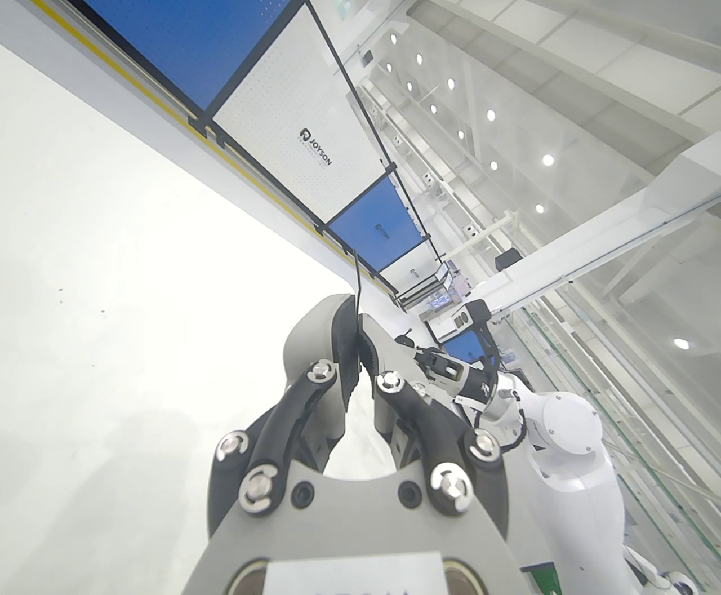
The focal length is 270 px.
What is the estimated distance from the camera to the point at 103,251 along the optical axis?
241mm

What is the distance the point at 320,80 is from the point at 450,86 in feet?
14.596

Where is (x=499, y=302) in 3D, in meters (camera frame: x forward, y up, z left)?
(3.640, 0.145, -2.068)

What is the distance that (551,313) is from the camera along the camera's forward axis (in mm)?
4453

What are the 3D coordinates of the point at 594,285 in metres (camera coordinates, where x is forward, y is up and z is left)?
(4.156, 0.454, -3.958)

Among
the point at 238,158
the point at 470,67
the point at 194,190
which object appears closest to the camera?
the point at 194,190

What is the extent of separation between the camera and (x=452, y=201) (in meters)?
5.328

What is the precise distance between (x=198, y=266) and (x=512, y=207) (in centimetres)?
588.3

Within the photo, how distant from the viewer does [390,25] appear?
437.0 centimetres

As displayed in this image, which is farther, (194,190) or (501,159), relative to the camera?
(501,159)

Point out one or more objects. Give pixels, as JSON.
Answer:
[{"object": "black strip", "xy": [359, 288]}]

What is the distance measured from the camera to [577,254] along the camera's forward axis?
313.3cm

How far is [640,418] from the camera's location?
372.8 cm

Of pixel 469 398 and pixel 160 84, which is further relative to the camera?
pixel 160 84

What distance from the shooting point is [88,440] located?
0.166 m

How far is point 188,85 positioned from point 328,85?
0.888m

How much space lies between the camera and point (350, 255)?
9.883 feet

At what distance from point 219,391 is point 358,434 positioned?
0.843ft
